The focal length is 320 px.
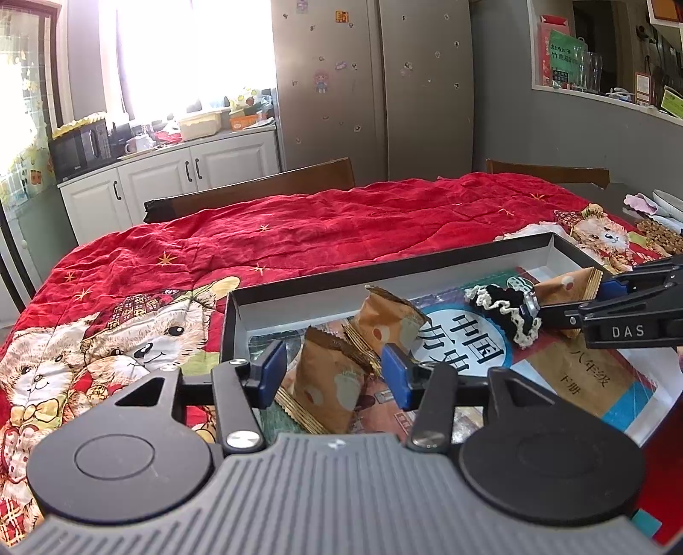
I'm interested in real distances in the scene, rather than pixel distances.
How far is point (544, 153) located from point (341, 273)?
124.0 cm

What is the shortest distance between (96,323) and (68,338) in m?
0.039

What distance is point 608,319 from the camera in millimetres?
125

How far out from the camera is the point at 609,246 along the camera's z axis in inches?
12.46

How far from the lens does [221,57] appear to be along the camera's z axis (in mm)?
1574

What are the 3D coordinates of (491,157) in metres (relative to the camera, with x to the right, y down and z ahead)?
(0.748, -0.555, 1.352)

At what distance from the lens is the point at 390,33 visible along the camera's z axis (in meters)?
1.048

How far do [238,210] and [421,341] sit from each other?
13.79 inches

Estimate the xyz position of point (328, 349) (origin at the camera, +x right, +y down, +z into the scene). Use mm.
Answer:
(-5, 40, 161)

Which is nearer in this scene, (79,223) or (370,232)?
(370,232)

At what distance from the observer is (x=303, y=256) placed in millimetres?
344

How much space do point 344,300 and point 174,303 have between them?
0.550ft

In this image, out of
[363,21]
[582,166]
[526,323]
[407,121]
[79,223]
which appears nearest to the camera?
[526,323]

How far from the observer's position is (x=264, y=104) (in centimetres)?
156.4

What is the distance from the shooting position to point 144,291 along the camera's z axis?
30.1cm

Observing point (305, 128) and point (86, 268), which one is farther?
point (305, 128)

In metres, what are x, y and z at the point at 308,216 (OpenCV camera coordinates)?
(-0.041, -0.075, 0.432)

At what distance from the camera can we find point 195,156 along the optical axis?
4.783 ft

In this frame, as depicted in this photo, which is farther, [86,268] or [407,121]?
[407,121]

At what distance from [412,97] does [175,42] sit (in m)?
1.568

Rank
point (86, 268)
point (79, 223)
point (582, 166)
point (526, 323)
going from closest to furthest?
point (526, 323), point (86, 268), point (582, 166), point (79, 223)

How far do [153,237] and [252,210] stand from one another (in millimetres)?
151

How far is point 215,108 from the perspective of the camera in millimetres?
1584
